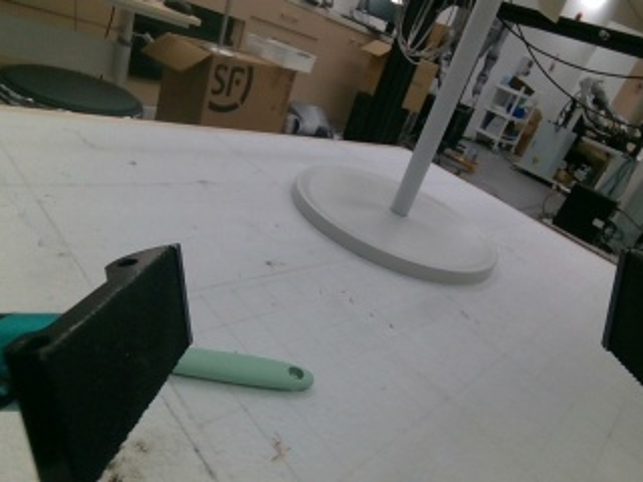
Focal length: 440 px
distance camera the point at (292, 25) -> Approximately 282.3 cm.
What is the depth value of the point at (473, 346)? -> Around 28.2 cm.
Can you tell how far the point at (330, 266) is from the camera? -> 31.6 cm or so.
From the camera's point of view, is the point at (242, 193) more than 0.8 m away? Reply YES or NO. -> NO
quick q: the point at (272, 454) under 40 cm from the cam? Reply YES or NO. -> YES
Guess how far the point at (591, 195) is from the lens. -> I'd say 268.3 cm.
